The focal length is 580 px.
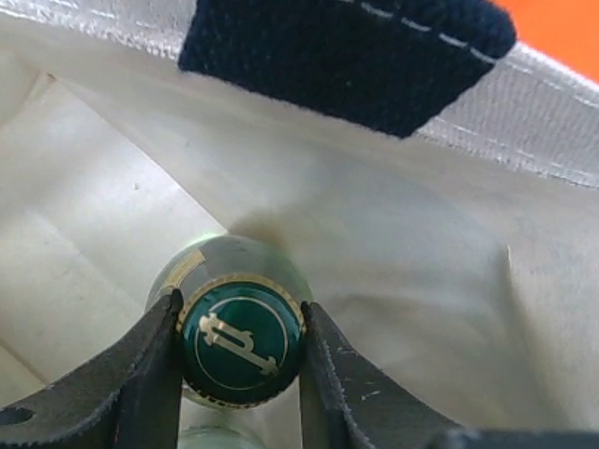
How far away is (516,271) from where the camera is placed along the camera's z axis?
0.600 ft

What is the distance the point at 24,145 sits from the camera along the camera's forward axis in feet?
0.96

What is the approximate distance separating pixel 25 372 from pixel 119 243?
8.1 centimetres

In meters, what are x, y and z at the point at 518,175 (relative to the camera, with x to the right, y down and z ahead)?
(0.044, -0.010, 0.118)

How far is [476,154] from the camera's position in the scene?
0.353 ft

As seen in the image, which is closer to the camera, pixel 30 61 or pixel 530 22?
pixel 30 61

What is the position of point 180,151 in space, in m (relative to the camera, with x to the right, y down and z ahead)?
(-0.060, -0.036, 0.288)

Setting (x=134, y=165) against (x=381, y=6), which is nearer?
(x=381, y=6)

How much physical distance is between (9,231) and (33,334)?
55 mm

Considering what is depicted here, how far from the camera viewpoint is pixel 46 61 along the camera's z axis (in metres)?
0.24

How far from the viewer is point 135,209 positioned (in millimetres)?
311

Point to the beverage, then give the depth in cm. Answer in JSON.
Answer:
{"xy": [240, 351], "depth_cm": 10.5}

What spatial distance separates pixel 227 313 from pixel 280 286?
0.01 metres

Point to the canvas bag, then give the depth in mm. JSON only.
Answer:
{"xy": [570, 270], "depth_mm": 161}

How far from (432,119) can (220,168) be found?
0.19 meters

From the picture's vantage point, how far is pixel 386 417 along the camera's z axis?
0.264 ft

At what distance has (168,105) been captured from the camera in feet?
0.76

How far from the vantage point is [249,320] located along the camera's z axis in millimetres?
123
